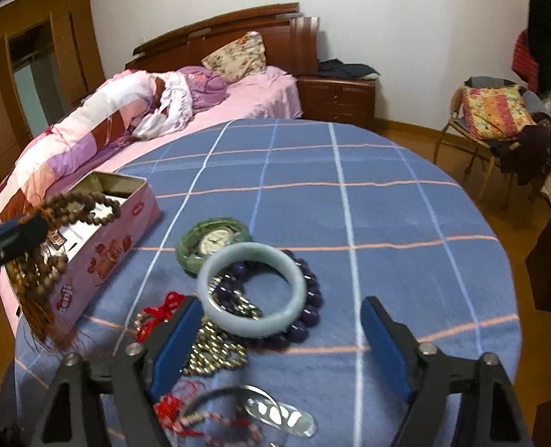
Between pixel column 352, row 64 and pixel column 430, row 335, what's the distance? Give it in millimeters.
It comes to 1911 millimeters.
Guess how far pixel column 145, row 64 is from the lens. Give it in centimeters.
Roughly 178.8 centimeters.
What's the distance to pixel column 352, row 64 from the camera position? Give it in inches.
I'd say 58.0 inches.
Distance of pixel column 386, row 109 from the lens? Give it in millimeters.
I'd estimate 1697 millimeters.
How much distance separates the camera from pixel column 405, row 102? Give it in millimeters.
The depth is 1596 millimeters.
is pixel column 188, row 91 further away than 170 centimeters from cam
No
